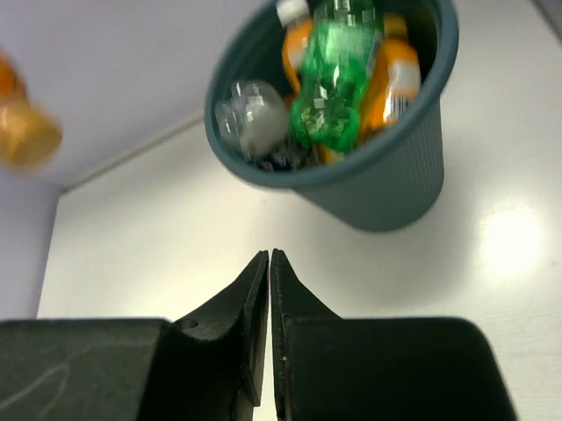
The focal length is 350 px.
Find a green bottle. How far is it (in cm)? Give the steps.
Position in the image: (346, 37)
Opposite edges: (302, 64), (369, 81)
Span in pixels = √((369 - 302)² + (81 - 64)²) = 69 px
Physical span ≈ 5.7 cm
Distance from the camera = focal length · physical span / span in pixels = 350 · 5.7 / 69 = 28.9 cm
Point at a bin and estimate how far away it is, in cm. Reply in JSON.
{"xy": [387, 183], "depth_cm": 30.4}
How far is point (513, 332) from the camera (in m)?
0.360
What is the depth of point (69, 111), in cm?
73.4
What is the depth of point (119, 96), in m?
0.713
